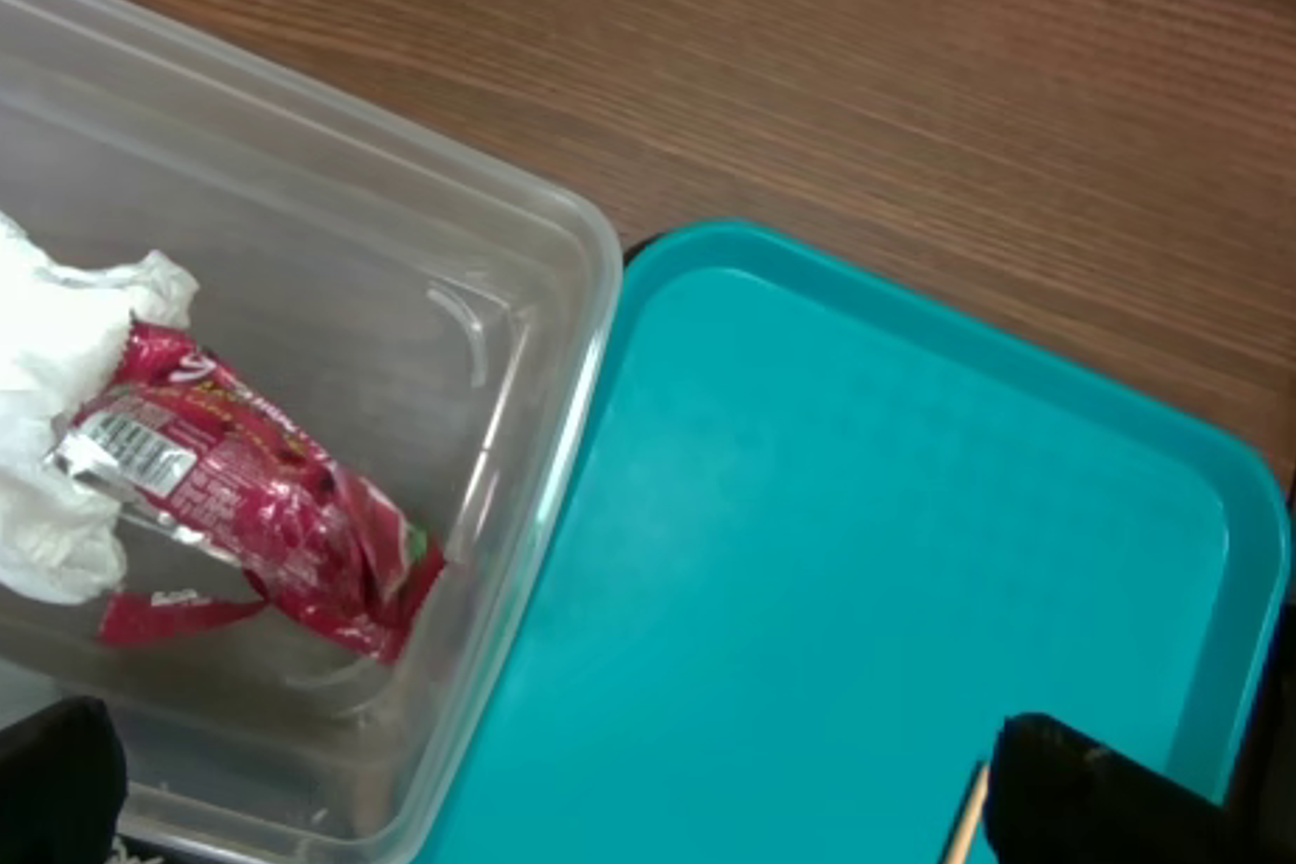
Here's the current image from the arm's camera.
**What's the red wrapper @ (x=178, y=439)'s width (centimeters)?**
4.2 centimeters or so.

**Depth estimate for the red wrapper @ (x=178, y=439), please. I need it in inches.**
I'd estimate 9.8 inches.

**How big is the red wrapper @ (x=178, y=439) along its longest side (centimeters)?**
12.1 centimeters end to end.

